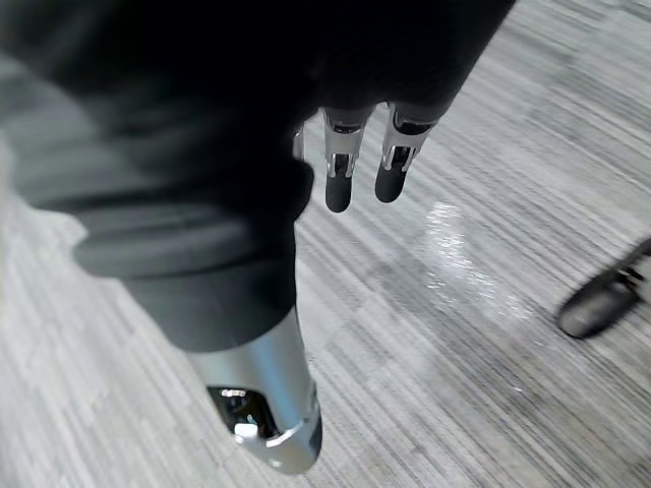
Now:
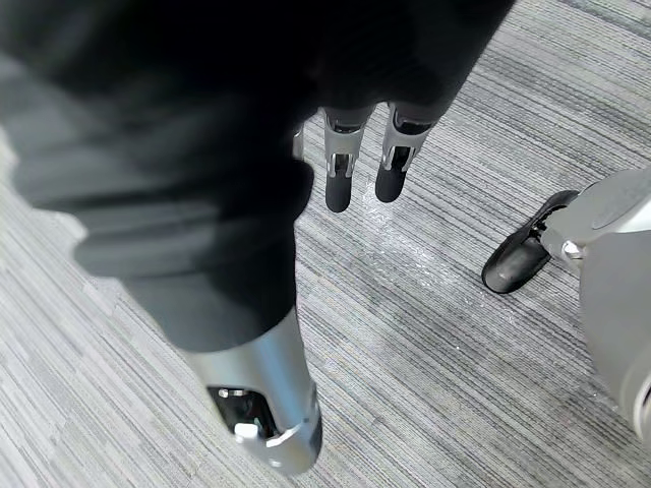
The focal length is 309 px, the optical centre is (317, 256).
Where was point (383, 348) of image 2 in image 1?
[434, 376]
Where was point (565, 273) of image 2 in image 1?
[649, 325]
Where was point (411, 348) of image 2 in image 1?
[465, 381]
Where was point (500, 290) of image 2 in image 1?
[575, 334]
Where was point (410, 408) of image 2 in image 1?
[455, 443]
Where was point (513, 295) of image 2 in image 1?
[588, 341]
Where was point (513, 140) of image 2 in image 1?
[606, 175]
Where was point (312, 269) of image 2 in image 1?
[366, 283]
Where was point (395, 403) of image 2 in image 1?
[439, 434]
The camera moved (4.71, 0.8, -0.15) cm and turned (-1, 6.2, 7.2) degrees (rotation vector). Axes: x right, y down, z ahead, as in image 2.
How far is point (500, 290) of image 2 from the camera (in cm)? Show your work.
Same point in image 1: (575, 334)
Lens distortion: small
Without the rotation = (575, 334) rotated by (1, -6.2, -7.2) degrees = (529, 294)
Parallax in x = 529 - 500 = 29 px
Pixels from centre = 529 - 317 = 212 px
Depth = (focal length * move right - pixels from centre * move ahead) / parallax = (309 * 4.71 - 212 * (-0.15)) / 29 = (1455.39 - (-31.8)) / 29 = 1487.19 / 29 = 51.3 cm
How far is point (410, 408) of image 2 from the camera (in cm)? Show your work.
Same point in image 1: (455, 443)
Lens distortion: small
Without the rotation = (455, 443) rotated by (1, -6.2, -7.2) degrees = (436, 412)
Parallax in x = 436 - 410 = 26 px
Pixels from centre = 436 - 317 = 119 px
Depth = (focal length * move right - pixels from centre * move ahead) / parallax = (309 * 4.71 - 119 * (-0.15)) / 26 = (1455.39 - (-17.85)) / 26 = 1473.24 / 26 = 56.7 cm
